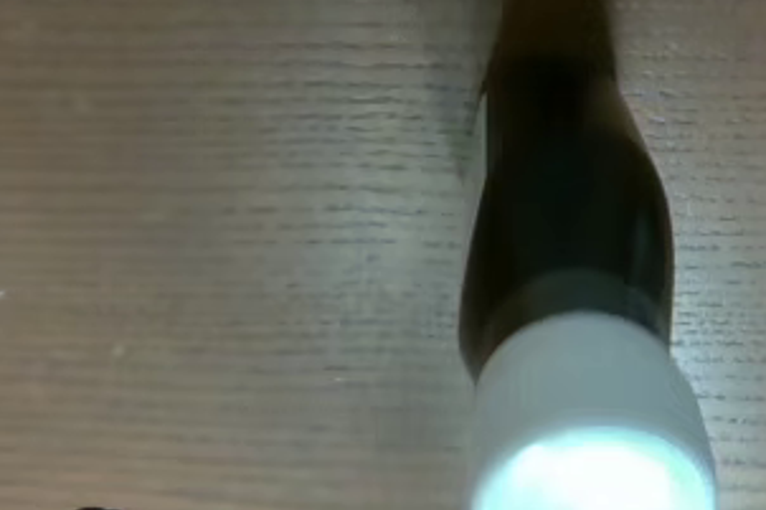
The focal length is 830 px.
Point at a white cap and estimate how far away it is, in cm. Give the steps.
Position in the image: (594, 480)
Endpoints: (478, 457), (711, 457)
Size in pixels = 711 - 478 = 233 px
Physical size ~ 2.7 cm
Distance = focal length * physical size / size in pixels = 830 * 2.7 / 233 = 9.6 cm
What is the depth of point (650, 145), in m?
0.192
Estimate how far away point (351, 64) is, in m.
0.181
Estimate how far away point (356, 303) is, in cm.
21.1
